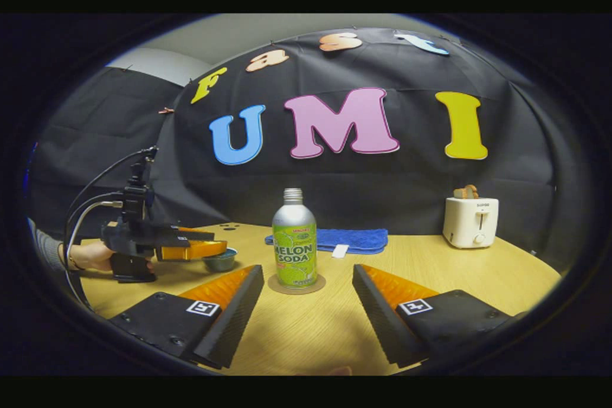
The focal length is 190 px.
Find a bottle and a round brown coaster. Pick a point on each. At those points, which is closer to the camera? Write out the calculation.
Bottle: at (294, 222), depth ≈ 25.1 cm
Round brown coaster: at (273, 281), depth ≈ 30.5 cm
Depths: 25.1 < 30.5
Closer: bottle
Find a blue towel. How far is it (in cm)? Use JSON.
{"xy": [365, 241], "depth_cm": 48.4}
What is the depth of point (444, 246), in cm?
39.4
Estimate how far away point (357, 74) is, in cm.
50.7
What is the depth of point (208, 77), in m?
0.70
